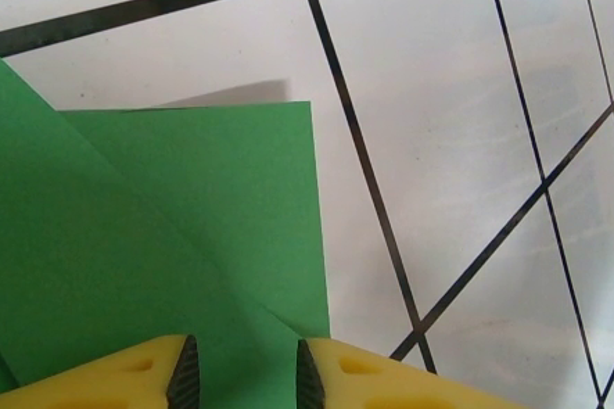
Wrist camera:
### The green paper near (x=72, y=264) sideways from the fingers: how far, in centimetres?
left 2.8

